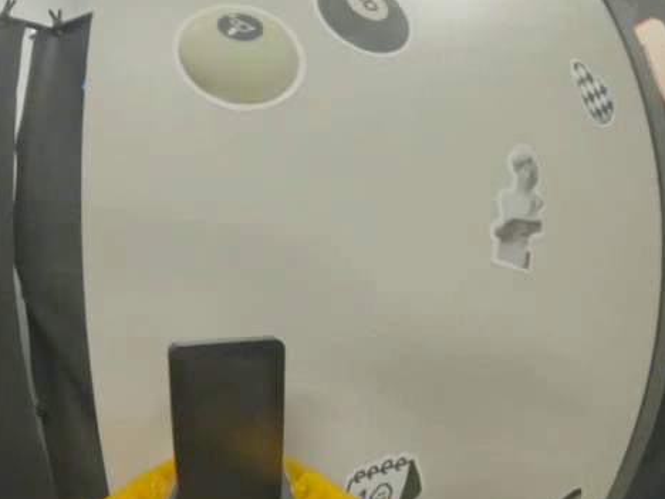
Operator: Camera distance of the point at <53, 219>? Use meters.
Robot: 0.992 m.
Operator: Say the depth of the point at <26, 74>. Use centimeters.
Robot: 106.9 cm.
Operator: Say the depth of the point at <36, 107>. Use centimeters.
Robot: 104.5 cm.
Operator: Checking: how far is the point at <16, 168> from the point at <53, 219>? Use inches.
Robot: 9.5 in.
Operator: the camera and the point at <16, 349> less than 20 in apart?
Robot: No.
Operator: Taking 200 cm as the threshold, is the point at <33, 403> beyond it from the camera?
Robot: No.
